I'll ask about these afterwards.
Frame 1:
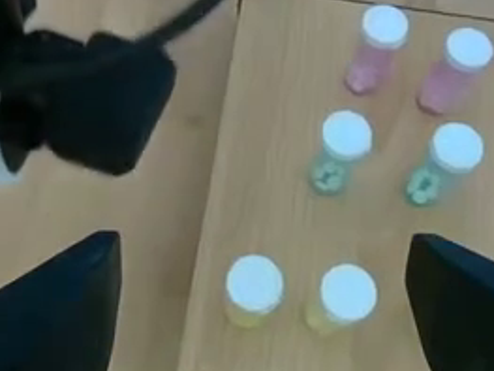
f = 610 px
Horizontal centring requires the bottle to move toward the left.
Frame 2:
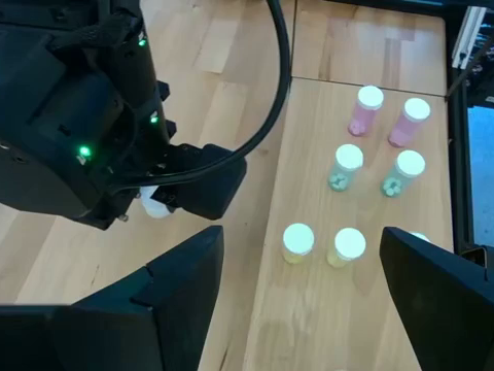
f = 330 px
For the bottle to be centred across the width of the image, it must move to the left.
